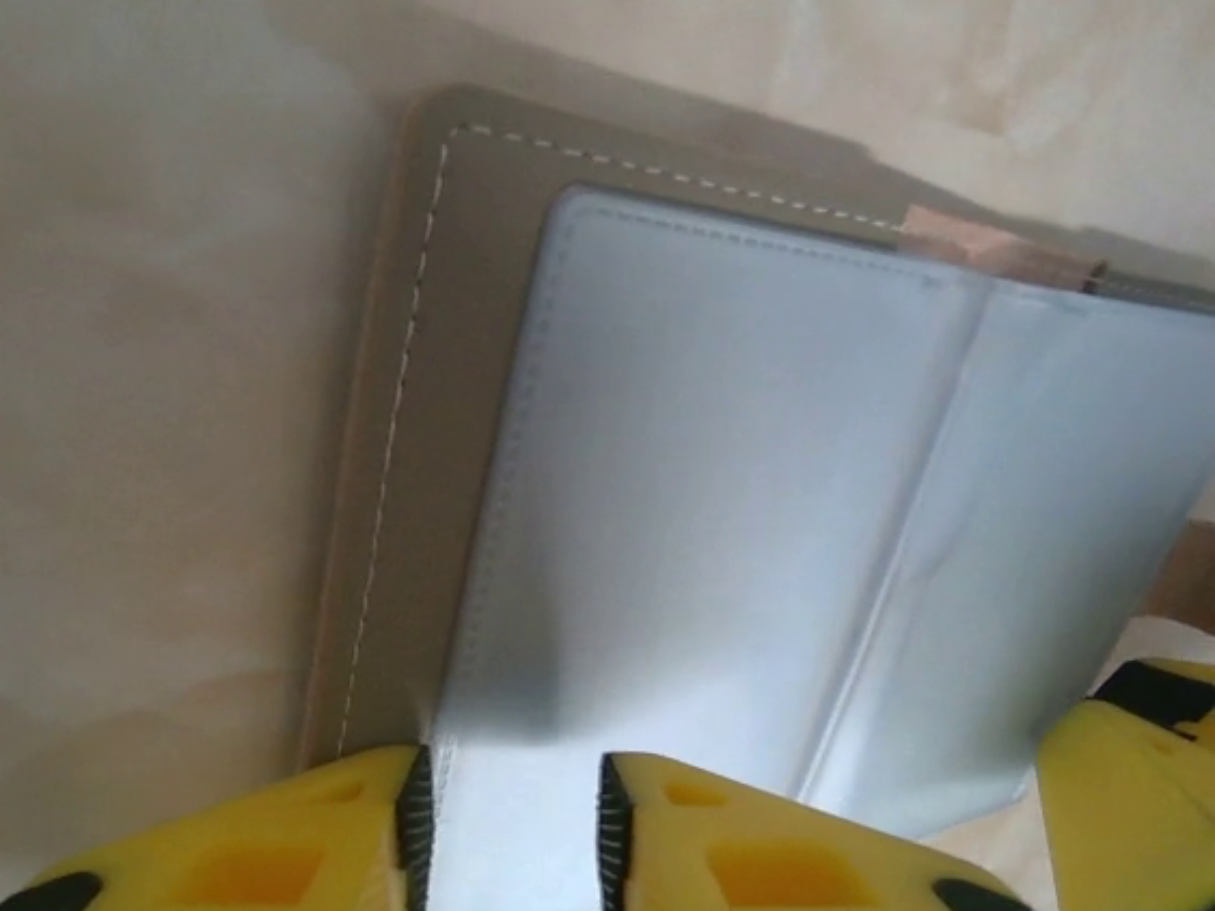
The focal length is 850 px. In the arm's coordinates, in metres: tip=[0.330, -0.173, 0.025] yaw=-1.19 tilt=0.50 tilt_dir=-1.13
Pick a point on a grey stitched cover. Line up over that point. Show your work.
Grey stitched cover: pixel (391, 432)
Spot straight below the gripper: (493, 757)
Error right in the picture ≈ -0.008 m
Error up in the picture ≈ 0.041 m
Picture right, in the arm's axes = (cos(yaw), sin(yaw)) = (cos(-1.19), sin(-1.19)) = (0.372, -0.928)
Picture up, in the arm's axes = (-sin(yaw), cos(yaw)) = (0.928, 0.372)
Move = error right * picture right + error up * picture up = -0.008 * (0.372, -0.928) + 0.041 * (0.928, 0.372) = (0.035, 0.023) m
New position = tip + move = (0.330, -0.173) + (0.035, 0.023) = (0.365, -0.150) m
Length of the move = sqrt(0.035^2 + 0.023^2) = 0.042 m
Already lined up (within 0.02 m)? 0.042 >= 0.02, so no
